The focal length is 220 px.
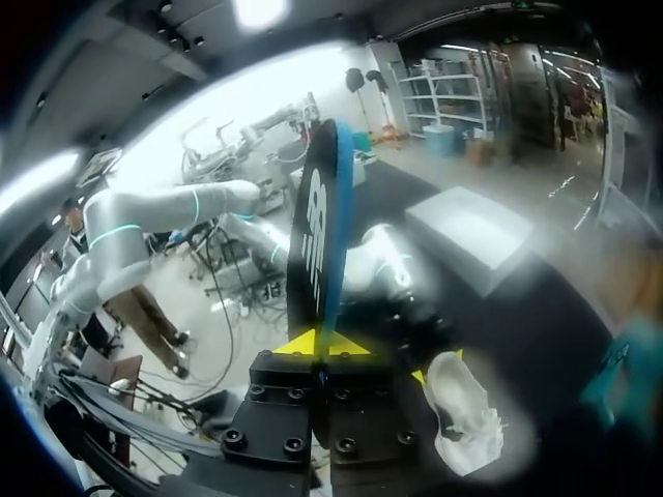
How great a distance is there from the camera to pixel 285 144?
3665mm

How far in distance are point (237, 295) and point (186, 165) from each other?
130.9 centimetres

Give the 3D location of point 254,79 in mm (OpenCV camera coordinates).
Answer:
(-1316, -3196, 3023)

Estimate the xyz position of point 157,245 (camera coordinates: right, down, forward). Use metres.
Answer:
(-3.937, -0.090, 4.082)

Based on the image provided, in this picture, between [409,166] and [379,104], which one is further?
[379,104]

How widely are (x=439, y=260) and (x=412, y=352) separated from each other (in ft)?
1.069

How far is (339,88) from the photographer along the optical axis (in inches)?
139.27

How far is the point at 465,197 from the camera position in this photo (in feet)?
2.103

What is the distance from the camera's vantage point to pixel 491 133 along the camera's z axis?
7.100 feet

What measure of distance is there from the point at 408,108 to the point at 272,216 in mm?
3923

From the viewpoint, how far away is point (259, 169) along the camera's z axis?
12.465 ft

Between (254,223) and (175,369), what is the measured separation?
173.5 cm

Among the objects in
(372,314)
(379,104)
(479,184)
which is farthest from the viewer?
(379,104)

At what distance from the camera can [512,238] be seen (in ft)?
1.427

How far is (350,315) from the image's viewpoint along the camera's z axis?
1.878ft

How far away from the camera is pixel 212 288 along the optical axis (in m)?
2.187

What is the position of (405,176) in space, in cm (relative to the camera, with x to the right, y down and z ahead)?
(45.9, -41.5, 113.3)

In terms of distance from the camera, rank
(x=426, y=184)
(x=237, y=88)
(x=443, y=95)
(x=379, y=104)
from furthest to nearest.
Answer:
(x=379, y=104) → (x=237, y=88) → (x=443, y=95) → (x=426, y=184)

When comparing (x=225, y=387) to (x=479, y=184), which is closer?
(x=225, y=387)

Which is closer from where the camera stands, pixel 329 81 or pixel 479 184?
pixel 479 184

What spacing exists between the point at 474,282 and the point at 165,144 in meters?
4.900

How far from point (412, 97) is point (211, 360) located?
214.75 inches

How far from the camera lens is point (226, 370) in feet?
4.490
